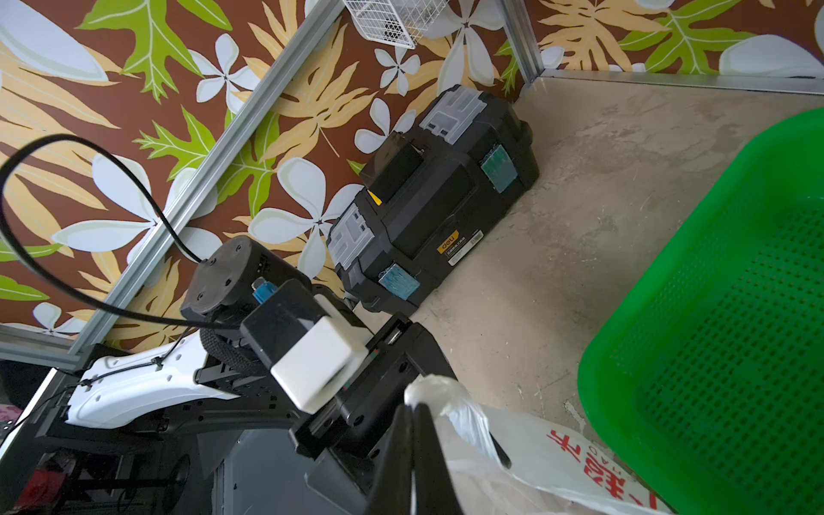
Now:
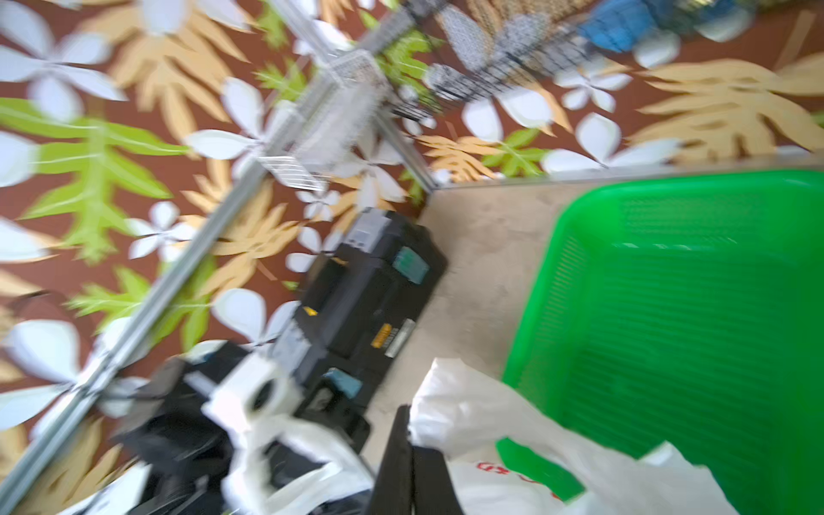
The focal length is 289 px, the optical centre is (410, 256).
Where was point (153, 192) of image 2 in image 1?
[215, 18]
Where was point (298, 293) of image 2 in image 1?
[362, 177]
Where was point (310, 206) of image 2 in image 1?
[386, 71]
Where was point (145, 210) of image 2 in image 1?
[206, 42]
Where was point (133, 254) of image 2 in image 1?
[199, 96]
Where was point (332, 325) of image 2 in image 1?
[400, 221]
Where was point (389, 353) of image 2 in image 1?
[452, 261]
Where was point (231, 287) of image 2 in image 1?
[294, 156]
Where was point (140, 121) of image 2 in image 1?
out of view
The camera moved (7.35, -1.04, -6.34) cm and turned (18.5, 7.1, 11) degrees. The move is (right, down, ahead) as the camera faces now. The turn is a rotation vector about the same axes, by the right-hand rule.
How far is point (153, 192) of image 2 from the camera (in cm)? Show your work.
In image 1: (215, 18)
Lens distortion: small, but non-square pixels can throw off triangulation
Depth ≈ 51.6 cm
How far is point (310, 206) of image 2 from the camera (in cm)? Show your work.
In image 1: (386, 71)
Lens distortion: small, but non-square pixels can throw off triangulation
Depth ≈ 70.0 cm
